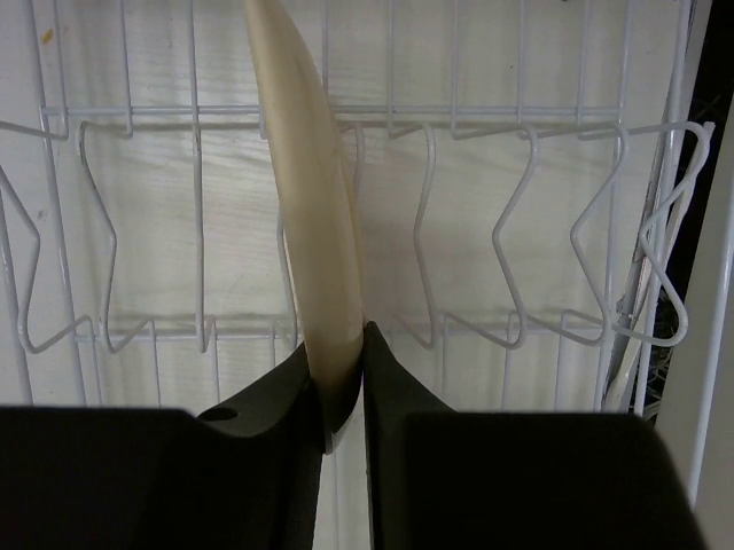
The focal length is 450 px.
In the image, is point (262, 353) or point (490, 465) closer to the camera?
point (490, 465)

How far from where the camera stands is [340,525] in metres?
0.280

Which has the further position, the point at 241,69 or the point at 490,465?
the point at 241,69

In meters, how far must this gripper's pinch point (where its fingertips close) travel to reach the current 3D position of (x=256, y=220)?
0.118

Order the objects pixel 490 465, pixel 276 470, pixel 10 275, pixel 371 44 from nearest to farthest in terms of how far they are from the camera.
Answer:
pixel 490 465 < pixel 276 470 < pixel 371 44 < pixel 10 275

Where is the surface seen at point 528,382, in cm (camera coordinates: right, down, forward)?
(9.5, 5.9, 26.3)

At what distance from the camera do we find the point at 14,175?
0.235 metres

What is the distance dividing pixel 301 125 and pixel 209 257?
6.59 inches

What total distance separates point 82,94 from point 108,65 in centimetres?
2.0

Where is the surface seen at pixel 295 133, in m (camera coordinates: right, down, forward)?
(-0.015, -0.032, 0.096)

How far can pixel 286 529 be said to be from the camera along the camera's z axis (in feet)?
0.243

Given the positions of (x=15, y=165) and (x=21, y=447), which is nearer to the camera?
(x=21, y=447)

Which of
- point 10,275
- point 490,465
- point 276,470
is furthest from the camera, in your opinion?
point 10,275

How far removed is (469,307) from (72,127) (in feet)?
0.763

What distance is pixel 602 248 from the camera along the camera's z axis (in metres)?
0.249

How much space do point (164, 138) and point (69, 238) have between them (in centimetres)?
7.7

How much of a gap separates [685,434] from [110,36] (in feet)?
1.267

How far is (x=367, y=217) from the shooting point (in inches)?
9.55

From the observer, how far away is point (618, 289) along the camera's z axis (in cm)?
25.4

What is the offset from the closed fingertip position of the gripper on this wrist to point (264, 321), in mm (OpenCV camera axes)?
(-52, 6, 104)

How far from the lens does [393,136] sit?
9.17 inches

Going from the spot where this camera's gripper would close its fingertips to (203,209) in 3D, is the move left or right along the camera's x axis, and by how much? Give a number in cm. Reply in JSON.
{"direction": "left", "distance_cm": 8.2}

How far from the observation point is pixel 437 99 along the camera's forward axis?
9.11 inches

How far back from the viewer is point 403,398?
3.33 inches

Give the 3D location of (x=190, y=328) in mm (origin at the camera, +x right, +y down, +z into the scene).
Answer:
(-100, 26, 254)

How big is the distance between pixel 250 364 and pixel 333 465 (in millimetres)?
78

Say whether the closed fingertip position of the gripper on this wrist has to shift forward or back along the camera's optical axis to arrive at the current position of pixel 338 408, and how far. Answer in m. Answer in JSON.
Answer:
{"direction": "back", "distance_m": 0.034}
